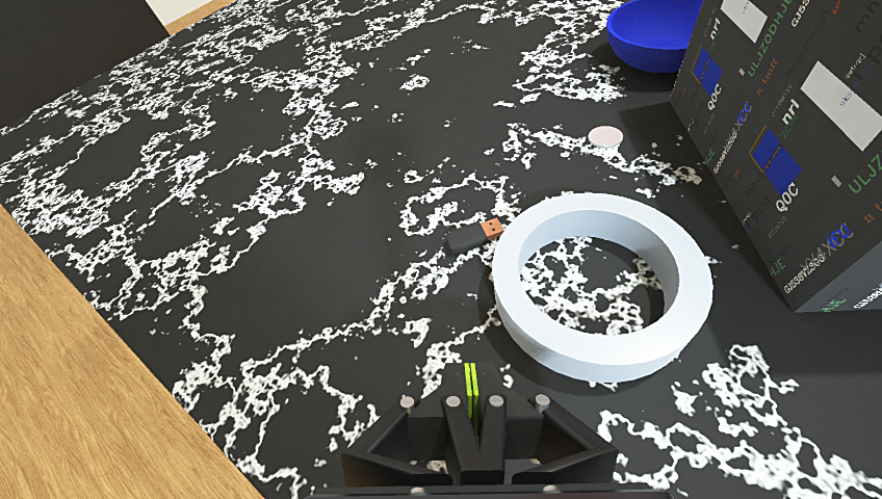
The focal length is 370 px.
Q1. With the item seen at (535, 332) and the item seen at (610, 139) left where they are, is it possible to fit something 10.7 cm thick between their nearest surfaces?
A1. no

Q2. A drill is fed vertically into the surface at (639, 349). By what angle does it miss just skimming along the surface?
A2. ~90 deg

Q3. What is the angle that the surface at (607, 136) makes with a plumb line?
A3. ~90 deg

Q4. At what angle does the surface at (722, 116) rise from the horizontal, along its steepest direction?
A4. ~90 deg

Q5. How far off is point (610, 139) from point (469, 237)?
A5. ~13.6 cm

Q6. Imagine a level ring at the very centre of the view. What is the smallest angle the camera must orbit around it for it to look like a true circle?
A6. ~38 deg

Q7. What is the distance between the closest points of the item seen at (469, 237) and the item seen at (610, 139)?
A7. ~10.1 cm

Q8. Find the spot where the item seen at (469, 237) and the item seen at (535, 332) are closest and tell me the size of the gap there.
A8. ~0.9 cm

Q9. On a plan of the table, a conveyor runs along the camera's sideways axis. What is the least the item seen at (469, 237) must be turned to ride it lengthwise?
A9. ~17 deg

